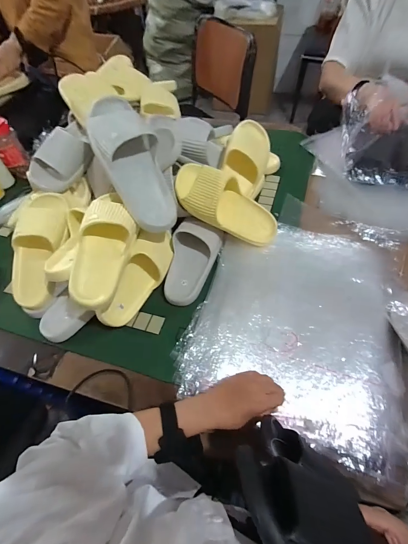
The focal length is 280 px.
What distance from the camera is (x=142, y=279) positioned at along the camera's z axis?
0.599 meters

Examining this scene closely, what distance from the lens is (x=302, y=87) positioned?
6.181 ft

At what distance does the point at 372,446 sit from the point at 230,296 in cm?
35.0

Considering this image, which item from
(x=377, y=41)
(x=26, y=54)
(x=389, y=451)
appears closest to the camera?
(x=389, y=451)

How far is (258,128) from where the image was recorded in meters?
0.684

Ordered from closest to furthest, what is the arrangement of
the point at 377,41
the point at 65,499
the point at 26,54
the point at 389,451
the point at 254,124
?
1. the point at 65,499
2. the point at 389,451
3. the point at 254,124
4. the point at 377,41
5. the point at 26,54

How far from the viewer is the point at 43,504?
8.47 inches

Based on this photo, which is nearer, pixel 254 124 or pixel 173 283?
pixel 173 283

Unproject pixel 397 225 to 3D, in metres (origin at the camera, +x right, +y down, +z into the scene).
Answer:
(0.454, -0.104, 0.664)

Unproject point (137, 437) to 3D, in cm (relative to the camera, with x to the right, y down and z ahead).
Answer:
(-8.6, 21.5, 34.3)

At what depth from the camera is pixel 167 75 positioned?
2097 mm

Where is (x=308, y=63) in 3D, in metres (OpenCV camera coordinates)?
(0.624, -1.225, 1.811)

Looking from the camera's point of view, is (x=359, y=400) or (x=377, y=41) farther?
(x=377, y=41)

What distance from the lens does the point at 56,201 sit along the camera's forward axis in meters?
0.639

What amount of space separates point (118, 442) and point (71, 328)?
0.296 metres

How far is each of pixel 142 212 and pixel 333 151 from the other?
581 millimetres

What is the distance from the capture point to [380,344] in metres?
0.503

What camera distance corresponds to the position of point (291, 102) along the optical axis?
198.5 cm

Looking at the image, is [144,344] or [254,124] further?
[254,124]

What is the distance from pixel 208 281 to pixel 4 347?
44.8 cm

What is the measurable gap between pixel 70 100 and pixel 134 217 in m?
0.363

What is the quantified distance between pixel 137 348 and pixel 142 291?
122mm

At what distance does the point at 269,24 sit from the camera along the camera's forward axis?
179.8 centimetres
